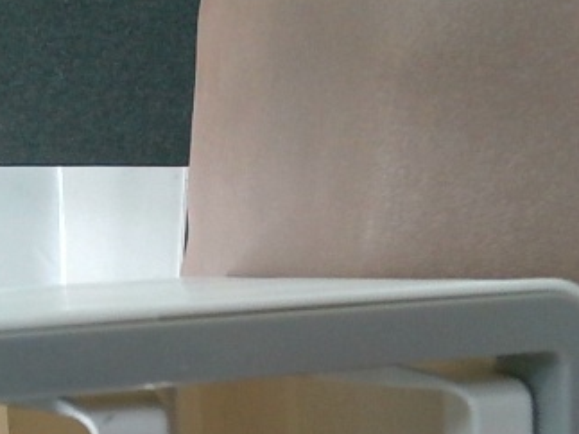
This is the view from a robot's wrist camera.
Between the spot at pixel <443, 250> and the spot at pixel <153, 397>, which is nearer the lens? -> spot at pixel <153, 397>
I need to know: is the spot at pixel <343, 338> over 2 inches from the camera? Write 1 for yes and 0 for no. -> 1
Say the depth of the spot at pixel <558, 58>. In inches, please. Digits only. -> 6
